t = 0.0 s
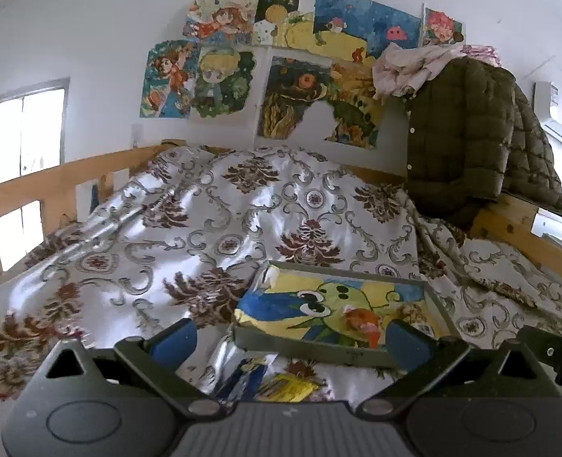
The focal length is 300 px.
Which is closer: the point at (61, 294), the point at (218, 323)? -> the point at (61, 294)
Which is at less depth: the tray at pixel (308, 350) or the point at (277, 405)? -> the point at (277, 405)
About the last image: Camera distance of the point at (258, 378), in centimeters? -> 32.0 centimetres
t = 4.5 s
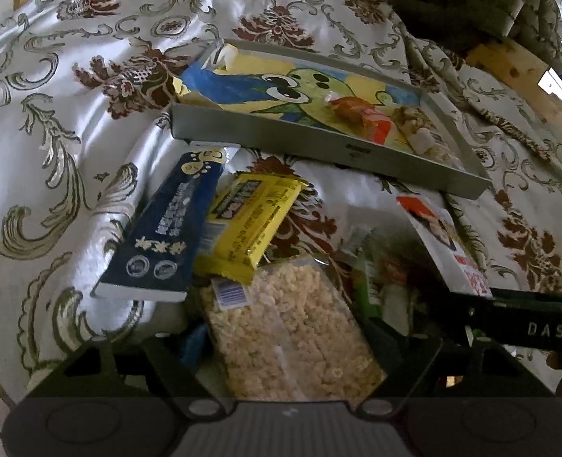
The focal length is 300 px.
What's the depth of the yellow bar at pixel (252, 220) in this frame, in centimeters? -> 17.8 centimetres
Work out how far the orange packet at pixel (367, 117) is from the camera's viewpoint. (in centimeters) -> 27.6 centimetres
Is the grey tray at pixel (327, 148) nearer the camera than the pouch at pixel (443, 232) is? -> no
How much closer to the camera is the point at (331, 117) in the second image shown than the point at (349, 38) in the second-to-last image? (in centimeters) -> 77.5 centimetres
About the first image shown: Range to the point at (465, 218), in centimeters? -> 83.2 centimetres
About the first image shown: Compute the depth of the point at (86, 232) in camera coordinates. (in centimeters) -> 47.8 centimetres
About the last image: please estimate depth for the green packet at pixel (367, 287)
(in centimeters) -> 20.1 centimetres
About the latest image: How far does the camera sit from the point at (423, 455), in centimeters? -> 3.7 centimetres
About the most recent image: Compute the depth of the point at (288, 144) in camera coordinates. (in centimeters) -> 26.2 centimetres
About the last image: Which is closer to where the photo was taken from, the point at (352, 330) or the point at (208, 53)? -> the point at (352, 330)
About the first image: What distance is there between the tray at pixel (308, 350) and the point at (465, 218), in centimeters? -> 75.1 centimetres
